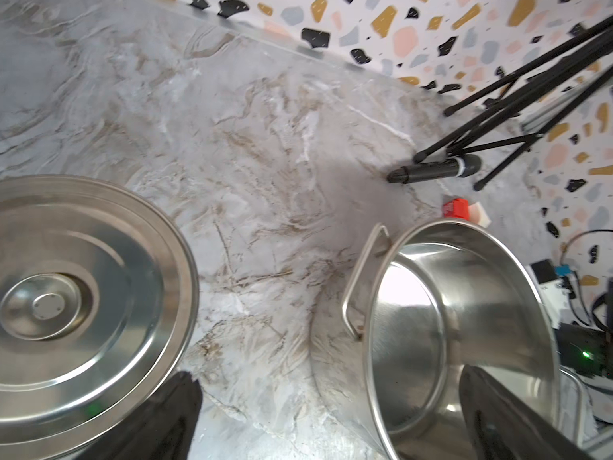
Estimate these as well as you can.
Distance from the fingertips to the pot near <439, 304>: 415 mm.
The straight-line distance between the gripper tips and the steel lid near <75, 287> is 335 mm.
Centering the tool tip on the handle near <354, 334> calls for a sideways translation of 21 mm to the right.
